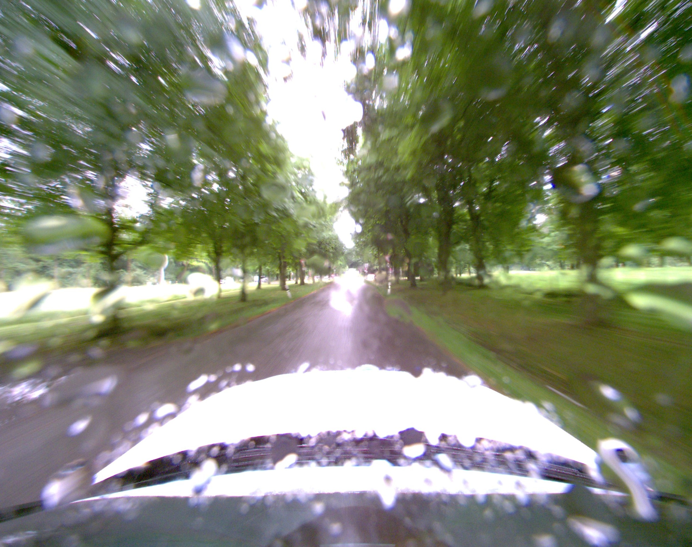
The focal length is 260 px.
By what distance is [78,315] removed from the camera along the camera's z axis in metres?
15.7

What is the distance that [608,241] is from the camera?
44.4 feet

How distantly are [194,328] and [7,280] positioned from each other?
301 feet

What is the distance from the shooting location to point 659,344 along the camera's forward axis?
16.3ft

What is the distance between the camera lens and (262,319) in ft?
30.9

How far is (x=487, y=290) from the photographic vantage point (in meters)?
18.8

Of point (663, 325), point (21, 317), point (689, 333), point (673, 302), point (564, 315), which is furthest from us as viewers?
point (21, 317)

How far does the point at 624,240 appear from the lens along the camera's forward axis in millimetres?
12350

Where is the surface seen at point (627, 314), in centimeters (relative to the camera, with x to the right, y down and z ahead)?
(936, 141, 875)

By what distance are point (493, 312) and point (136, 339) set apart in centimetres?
1148

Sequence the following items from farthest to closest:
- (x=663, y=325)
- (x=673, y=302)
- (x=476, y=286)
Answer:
(x=476, y=286) → (x=673, y=302) → (x=663, y=325)

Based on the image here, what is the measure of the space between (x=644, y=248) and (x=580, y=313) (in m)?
10.6

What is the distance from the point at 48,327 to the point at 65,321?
193 cm

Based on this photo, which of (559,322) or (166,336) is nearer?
(559,322)

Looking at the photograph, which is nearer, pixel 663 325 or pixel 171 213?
pixel 663 325

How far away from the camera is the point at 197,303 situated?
60.0 feet

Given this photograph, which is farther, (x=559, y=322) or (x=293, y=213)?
(x=293, y=213)

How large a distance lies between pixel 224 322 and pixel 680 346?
37.4ft

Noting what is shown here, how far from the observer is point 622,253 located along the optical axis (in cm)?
1304

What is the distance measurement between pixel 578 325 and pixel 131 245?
80.4 feet

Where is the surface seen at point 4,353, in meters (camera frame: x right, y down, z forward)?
(-8.20, 1.91, 6.14)

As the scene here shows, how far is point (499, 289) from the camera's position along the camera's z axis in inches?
747

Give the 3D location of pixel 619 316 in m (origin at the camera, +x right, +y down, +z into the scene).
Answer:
(8.88, 1.44, 8.55)
